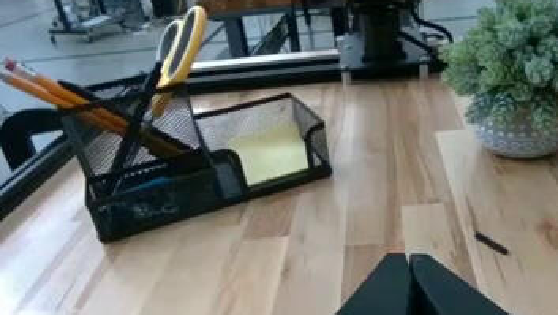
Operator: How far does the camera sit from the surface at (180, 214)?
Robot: Roughly 455 mm
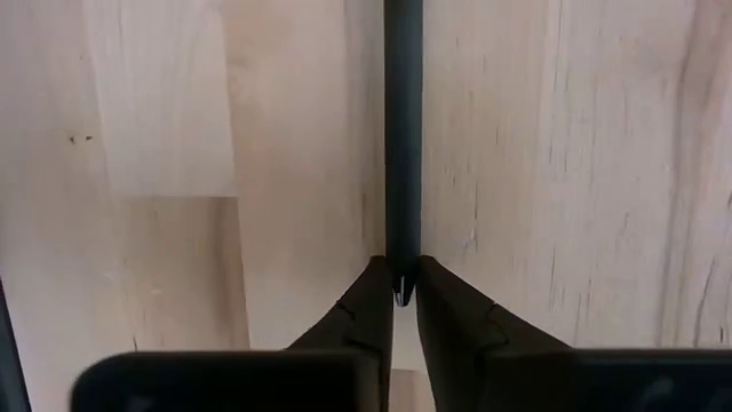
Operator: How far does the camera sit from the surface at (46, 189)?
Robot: Roughly 122 mm
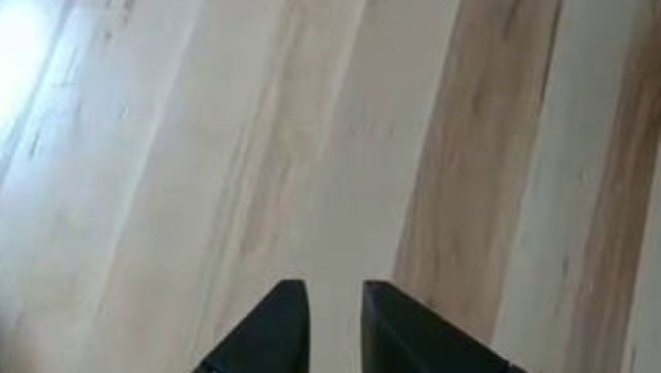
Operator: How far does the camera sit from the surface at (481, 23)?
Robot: Roughly 300 mm
